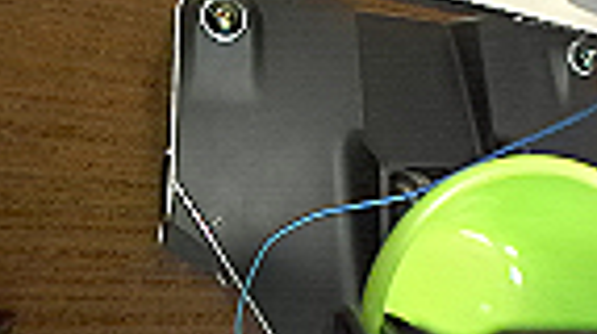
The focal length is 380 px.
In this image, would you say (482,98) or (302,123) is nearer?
(302,123)

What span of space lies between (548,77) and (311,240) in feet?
1.463

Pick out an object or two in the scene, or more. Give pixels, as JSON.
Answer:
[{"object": "lime green bowl", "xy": [511, 248]}]

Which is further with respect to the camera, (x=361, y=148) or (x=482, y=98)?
(x=482, y=98)

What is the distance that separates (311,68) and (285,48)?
1.56 inches

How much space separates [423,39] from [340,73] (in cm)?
19.0

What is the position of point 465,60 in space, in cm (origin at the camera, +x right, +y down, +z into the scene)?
(24.8, -15.9, 56.5)

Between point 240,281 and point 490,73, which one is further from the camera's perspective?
point 490,73

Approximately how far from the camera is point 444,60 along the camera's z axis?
0.572 meters

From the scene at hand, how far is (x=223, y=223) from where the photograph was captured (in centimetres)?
39.8

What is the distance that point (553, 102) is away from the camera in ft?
1.841

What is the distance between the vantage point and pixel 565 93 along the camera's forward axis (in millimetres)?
569

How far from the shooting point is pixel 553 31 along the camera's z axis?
57.3 cm

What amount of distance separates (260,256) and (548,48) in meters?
0.533

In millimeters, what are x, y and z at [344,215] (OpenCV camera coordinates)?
(51, 53, 424)

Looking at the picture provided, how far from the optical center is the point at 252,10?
0.456m

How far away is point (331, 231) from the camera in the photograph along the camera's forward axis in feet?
1.373

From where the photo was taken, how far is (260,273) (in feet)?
1.296
